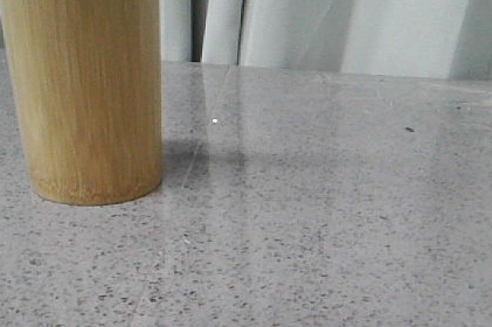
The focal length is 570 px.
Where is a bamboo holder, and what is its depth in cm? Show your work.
Location: (83, 88)
Edges: (12, 91), (160, 91)
Size in the image = 160 - 12 = 148 px
Real size ≈ 7.8 cm
Depth = focal length × real size / size in the image = 570 × 7.8 / 148 = 30.0 cm
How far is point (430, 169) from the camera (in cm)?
40.3
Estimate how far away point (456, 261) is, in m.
0.295
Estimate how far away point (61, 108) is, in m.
0.298
